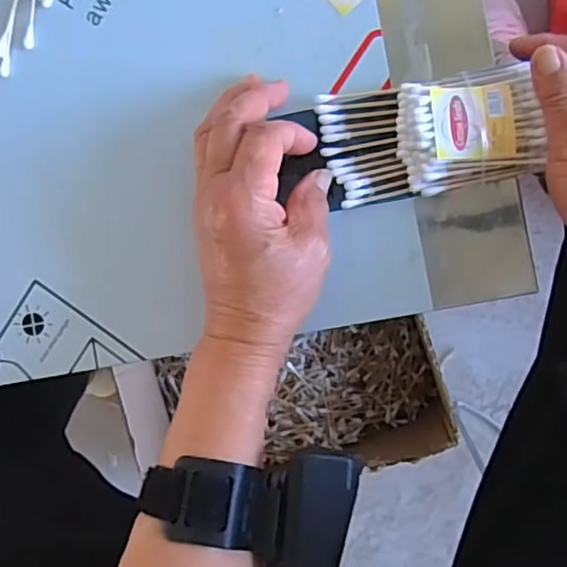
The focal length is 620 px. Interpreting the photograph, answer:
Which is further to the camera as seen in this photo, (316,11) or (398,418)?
(398,418)

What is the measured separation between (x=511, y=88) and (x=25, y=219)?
291 millimetres

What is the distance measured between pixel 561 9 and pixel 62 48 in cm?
58.6

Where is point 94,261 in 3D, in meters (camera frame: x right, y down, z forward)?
(-0.114, -0.014, 0.373)

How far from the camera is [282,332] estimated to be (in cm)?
31.4

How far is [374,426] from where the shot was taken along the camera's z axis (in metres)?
0.765

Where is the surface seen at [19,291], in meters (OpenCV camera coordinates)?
(-0.161, 0.005, 0.378)

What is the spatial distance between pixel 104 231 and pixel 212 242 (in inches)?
3.95

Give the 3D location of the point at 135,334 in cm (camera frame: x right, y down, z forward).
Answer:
(-8.9, 3.0, 37.3)

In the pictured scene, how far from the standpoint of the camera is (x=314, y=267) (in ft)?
1.023

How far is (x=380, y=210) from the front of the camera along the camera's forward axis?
0.353 meters

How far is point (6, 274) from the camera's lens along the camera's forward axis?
37.8 centimetres

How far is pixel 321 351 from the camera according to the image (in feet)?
2.440

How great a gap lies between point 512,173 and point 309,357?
1.434 ft

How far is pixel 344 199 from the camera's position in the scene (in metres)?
0.348

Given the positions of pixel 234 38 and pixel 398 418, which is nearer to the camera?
pixel 234 38

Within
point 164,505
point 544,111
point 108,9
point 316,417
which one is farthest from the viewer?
point 316,417

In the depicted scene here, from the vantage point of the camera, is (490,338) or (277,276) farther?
(490,338)

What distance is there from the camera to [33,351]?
38.0 centimetres

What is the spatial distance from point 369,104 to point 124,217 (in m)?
0.158

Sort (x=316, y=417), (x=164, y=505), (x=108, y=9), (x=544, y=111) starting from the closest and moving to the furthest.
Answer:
(x=164, y=505) → (x=544, y=111) → (x=108, y=9) → (x=316, y=417)

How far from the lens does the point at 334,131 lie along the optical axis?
0.347 meters

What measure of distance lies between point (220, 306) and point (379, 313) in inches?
3.97
